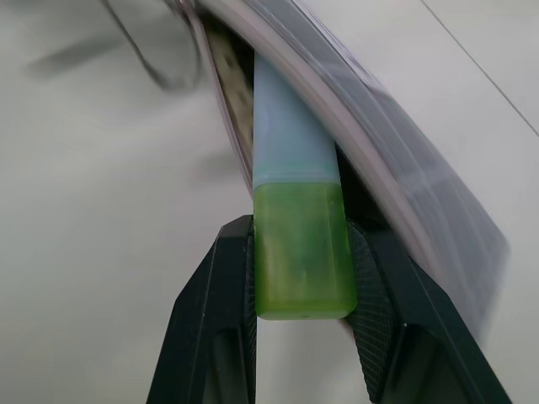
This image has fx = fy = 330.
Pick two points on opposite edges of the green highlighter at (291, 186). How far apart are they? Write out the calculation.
Real span ≈ 2.4 cm
Endpoints: (253, 187), (339, 185)
Span in pixels = √((339 − 253)² + (187 − 185)²) = 86 px
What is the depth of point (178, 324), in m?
0.061
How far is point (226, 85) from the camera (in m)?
0.115
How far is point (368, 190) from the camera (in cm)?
8.7
